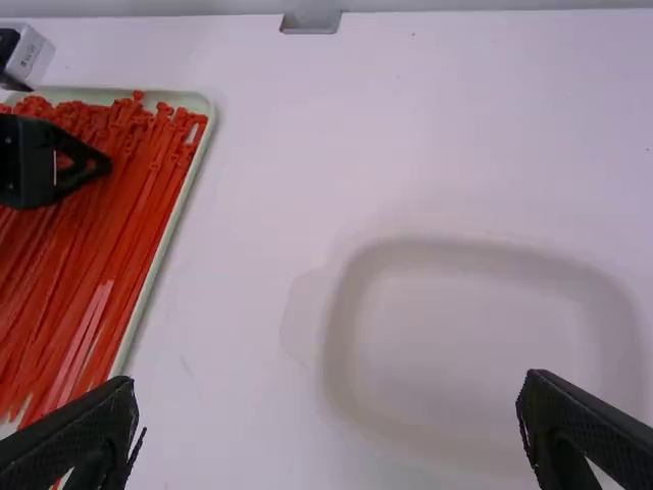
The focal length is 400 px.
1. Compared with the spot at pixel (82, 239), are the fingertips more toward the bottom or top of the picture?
The fingertips are closer to the bottom edge than the spot at pixel (82, 239).
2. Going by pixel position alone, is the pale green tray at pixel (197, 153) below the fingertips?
No.
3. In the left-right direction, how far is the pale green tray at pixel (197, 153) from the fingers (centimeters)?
12.2 cm to the left, roughly.
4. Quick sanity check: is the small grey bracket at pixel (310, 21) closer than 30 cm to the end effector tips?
No.
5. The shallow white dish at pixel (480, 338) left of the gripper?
No.
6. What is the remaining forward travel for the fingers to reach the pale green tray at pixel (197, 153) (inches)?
Approx. 11.8 in.
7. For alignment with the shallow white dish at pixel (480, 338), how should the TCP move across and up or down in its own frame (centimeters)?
You'd move 10.3 cm to the right and 10.1 cm down.
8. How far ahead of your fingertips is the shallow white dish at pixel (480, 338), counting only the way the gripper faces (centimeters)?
Approximately 14.9 cm.
